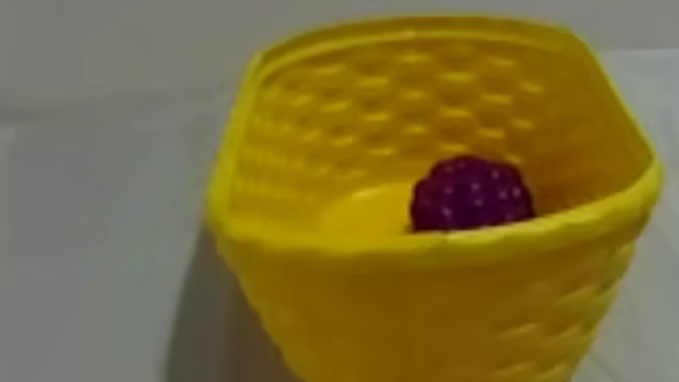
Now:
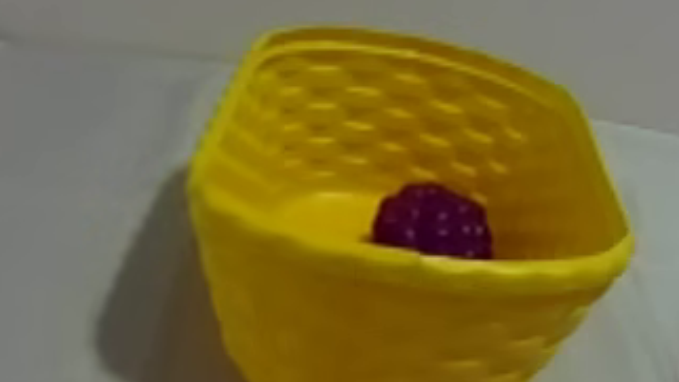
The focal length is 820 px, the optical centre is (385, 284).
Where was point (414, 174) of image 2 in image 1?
[444, 150]
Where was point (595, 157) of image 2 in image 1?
[610, 91]
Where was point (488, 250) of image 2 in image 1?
[529, 209]
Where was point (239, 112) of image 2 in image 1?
[250, 135]
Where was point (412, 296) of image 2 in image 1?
[448, 277]
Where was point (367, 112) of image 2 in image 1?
[382, 102]
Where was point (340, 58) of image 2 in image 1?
[340, 56]
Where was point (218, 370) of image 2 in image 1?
out of view
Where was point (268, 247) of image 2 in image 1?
[296, 263]
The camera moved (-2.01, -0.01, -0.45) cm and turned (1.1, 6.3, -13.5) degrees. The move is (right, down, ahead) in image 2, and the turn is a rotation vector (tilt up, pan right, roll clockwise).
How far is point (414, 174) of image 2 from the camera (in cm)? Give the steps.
In image 1: (444, 150)
Lens distortion: small
Without the rotation = (444, 150) rotated by (-1.1, -6.3, 13.5) degrees = (382, 173)
Disparity in x = 382 - 414 = -32 px
Pixels from centre = 382 - 385 = -3 px
Depth = (focal length * move right - pixels from centre * move ahead) / disparity = (820 * (-2.01) - (-3) * (-0.45)) / (-32) = (-1648.2 - 1.35) / (-32) = -1649.55 / (-32) = 51.5 cm
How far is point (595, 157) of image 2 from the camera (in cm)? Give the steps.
In image 1: (610, 91)
Lens distortion: too large to triangulate
Estimated depth ~ 40.5 cm
